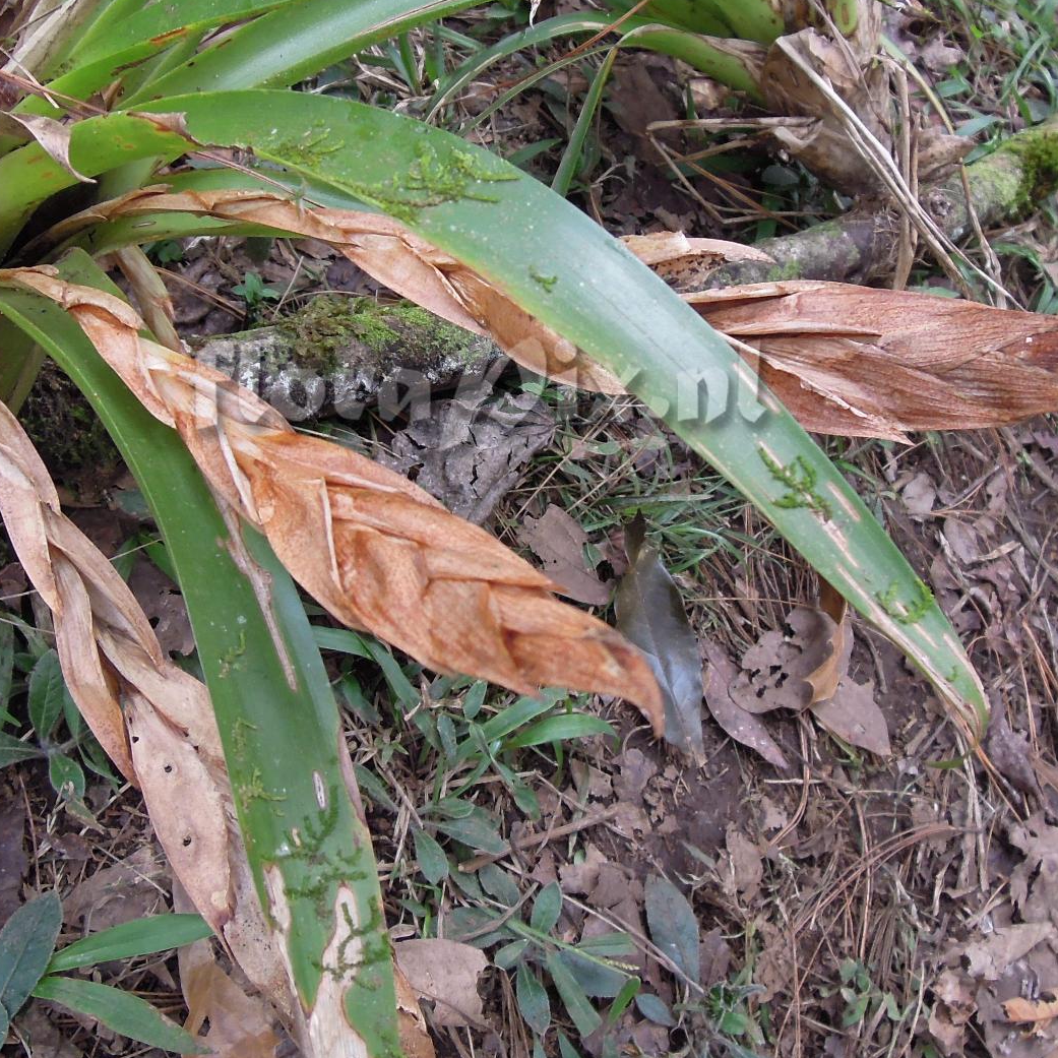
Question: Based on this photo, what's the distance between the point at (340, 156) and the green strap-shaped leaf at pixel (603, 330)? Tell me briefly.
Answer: Around 13 centimeters.

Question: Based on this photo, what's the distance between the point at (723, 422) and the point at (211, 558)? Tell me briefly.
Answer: Around 21 centimeters.

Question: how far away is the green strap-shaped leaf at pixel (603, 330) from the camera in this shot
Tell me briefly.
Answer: 51 centimeters.

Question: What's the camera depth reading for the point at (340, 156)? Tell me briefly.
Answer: 54 centimeters.

